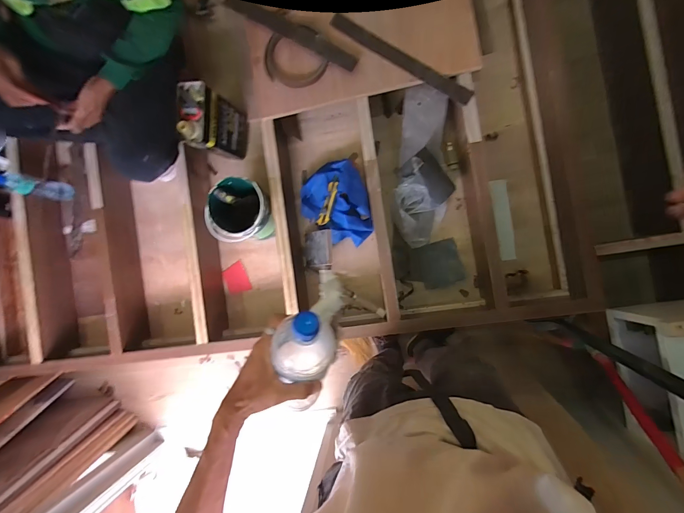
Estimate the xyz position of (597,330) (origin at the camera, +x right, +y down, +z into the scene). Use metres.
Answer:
(0.814, 0.236, 1.048)

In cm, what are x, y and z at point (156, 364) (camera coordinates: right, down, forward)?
(-81.5, 47.0, 142.7)

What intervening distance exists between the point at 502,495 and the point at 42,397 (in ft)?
5.675

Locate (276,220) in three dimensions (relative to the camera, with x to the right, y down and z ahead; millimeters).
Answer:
(-197, -107, 981)

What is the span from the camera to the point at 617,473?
2.522 feet

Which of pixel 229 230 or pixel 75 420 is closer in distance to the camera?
pixel 229 230

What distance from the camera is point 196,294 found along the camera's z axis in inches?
39.78

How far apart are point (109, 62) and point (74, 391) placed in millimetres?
1363

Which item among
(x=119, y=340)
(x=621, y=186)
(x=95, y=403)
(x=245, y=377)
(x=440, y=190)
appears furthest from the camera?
(x=95, y=403)

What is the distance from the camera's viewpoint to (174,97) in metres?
0.896

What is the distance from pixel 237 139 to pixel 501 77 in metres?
0.890

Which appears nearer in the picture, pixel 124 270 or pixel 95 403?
pixel 124 270

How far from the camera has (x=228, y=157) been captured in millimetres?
1129

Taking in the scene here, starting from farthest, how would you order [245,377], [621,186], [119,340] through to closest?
[621,186]
[119,340]
[245,377]

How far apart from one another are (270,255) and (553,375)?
3.461 feet

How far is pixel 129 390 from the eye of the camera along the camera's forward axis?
4.742 ft

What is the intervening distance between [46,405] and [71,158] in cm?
100.5

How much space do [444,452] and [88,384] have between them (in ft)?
5.470

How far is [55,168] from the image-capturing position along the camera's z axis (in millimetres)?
1244

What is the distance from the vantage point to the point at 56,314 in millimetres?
1182

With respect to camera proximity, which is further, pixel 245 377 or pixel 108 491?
pixel 108 491

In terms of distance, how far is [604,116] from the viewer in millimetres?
1165

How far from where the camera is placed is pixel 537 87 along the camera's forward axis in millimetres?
952
